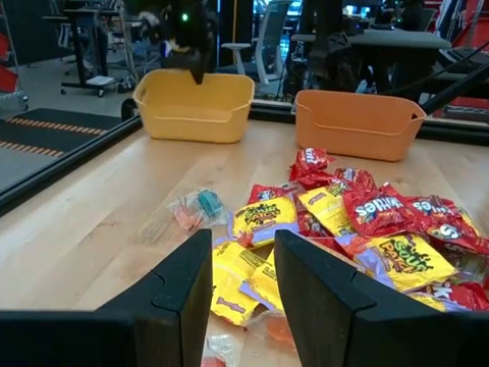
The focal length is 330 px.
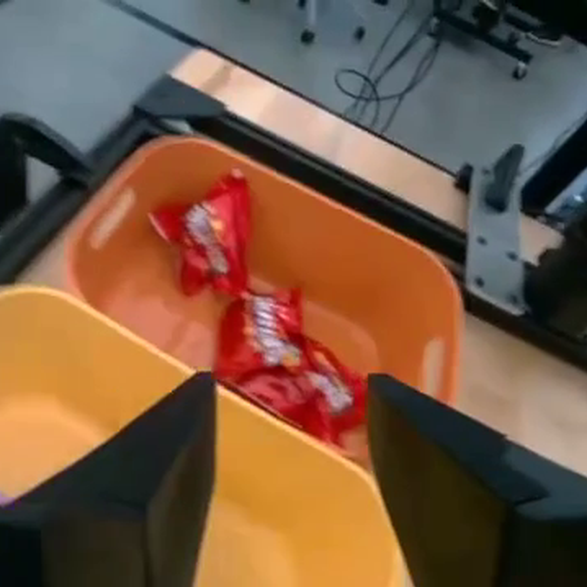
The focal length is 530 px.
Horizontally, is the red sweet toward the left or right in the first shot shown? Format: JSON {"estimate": "right"}
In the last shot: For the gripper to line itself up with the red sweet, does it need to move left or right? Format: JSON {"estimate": "left"}
